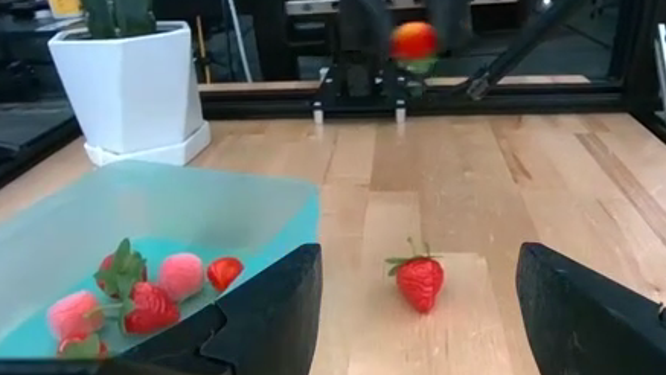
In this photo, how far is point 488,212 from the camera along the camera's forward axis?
1.416 feet

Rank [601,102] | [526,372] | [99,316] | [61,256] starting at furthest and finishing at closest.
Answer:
[601,102]
[61,256]
[99,316]
[526,372]

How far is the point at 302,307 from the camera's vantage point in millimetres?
88

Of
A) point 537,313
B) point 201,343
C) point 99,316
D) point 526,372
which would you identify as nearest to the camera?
point 201,343

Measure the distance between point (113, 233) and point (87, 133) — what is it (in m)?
0.18

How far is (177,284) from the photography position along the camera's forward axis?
0.35 m

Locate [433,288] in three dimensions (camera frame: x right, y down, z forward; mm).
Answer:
(67, 67, 323)

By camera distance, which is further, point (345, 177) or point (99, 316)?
point (345, 177)

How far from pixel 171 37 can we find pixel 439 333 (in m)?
0.39

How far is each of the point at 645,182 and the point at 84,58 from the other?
22.04 inches

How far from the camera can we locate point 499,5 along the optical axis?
35.9 cm

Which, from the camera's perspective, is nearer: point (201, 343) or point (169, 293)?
point (201, 343)

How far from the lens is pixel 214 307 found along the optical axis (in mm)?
76

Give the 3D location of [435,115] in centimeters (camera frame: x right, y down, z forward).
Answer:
(13.9, -9.8, 65.7)

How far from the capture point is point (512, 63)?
615mm

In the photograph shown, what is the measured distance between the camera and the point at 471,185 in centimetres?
47.7

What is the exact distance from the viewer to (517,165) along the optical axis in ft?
1.68

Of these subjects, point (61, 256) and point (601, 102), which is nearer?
point (61, 256)

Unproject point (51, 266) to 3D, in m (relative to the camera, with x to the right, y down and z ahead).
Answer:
(-0.200, 0.056, 0.370)

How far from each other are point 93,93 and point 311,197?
0.30 metres

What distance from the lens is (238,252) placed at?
407 millimetres

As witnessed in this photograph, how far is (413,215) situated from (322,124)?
26.1 cm

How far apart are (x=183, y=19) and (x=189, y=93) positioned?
501 millimetres
